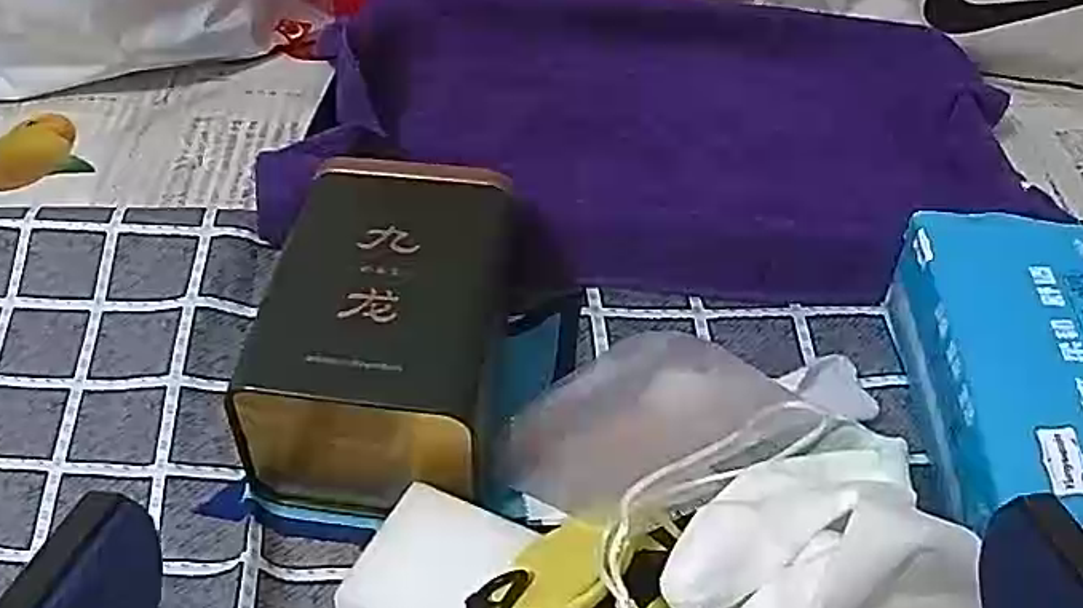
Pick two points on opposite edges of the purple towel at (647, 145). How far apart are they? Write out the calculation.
Real size ~ 33.9 cm
Endpoints: (330, 115), (1023, 182)
Size in pixels = sqrt((1023 - 330)**2 + (182 - 115)**2) = 696 px
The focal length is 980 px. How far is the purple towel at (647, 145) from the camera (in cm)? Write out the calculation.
Depth = focal length * real size / size in pixels = 980 * 33.9 / 696 = 47.7 cm
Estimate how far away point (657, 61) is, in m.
0.559
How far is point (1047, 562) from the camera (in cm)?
9.0
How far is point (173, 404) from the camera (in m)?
0.345
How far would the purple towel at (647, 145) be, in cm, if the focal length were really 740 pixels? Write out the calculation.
Depth = focal length * real size / size in pixels = 740 * 33.9 / 696 = 36.0 cm
